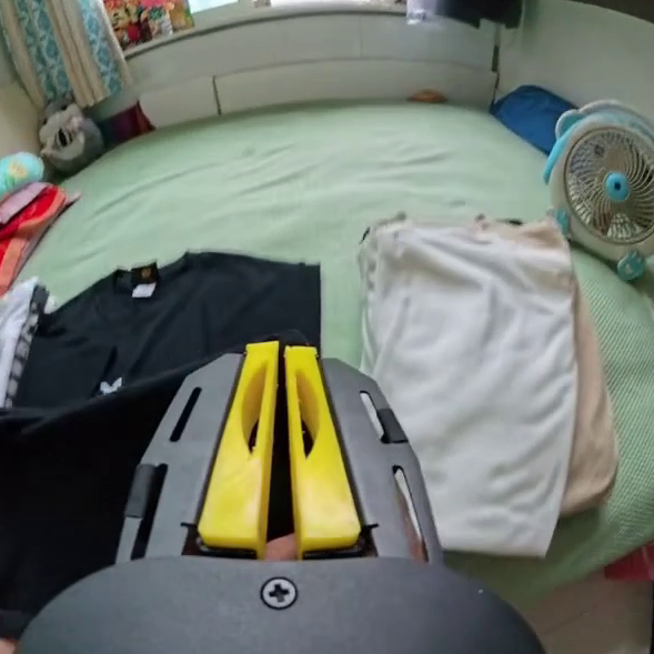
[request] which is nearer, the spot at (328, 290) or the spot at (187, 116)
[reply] the spot at (328, 290)
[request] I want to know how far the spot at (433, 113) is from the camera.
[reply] about 1.264 metres
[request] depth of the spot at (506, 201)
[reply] about 0.726 metres
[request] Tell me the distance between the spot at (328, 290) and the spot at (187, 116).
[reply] about 1.655 metres
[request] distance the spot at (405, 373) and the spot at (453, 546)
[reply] about 0.174 metres
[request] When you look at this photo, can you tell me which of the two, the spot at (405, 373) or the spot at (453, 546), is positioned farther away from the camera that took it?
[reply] the spot at (405, 373)
